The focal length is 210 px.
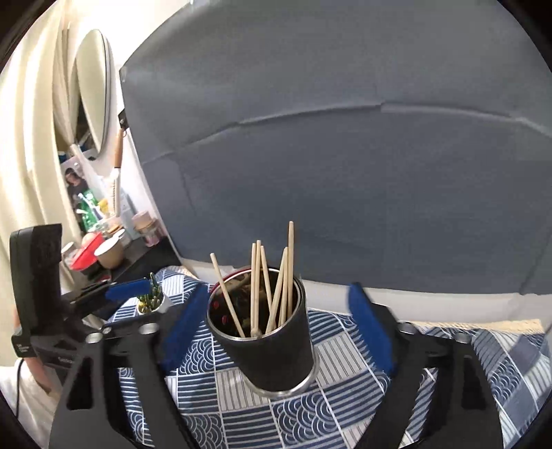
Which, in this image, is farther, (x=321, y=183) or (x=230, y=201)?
(x=230, y=201)

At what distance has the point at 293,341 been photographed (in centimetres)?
18.1

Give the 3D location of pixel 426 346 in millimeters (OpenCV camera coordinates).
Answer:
(60, 46, 59)

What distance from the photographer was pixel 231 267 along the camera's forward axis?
52.1 centimetres

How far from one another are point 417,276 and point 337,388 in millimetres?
223

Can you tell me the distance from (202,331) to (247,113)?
39.2 cm

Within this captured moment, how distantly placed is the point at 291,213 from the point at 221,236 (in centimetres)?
19.6

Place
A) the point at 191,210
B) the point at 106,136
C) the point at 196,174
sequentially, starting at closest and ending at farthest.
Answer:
the point at 196,174, the point at 191,210, the point at 106,136

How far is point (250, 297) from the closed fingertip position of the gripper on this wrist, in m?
0.137

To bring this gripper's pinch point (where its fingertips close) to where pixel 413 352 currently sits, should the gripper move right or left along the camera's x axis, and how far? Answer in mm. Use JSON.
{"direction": "right", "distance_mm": 50}

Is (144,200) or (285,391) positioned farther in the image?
(144,200)

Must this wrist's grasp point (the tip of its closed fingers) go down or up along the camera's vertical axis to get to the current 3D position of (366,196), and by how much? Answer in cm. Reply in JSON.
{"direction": "up", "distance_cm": 8.4}

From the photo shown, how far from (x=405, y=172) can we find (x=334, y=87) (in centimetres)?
14.2

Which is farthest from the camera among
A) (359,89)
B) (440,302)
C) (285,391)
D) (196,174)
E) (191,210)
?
(191,210)

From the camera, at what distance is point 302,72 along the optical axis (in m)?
0.221

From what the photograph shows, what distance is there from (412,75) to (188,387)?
1.778 ft

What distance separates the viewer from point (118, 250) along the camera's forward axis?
50.3cm

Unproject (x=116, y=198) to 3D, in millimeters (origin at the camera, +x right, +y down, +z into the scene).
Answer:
(-423, -83, 444)

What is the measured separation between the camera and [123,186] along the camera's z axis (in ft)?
1.977

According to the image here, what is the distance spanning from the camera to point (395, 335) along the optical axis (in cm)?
6.9

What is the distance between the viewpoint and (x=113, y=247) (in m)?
0.484

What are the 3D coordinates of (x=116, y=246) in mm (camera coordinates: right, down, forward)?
(-465, 49, 494)

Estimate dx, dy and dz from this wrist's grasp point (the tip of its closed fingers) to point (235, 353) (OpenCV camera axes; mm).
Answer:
(-40, 83, 49)

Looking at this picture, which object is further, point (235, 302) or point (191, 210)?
point (191, 210)

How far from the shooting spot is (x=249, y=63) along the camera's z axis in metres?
0.239

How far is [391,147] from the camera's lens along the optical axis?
0.225m

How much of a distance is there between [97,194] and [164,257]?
24.21 inches
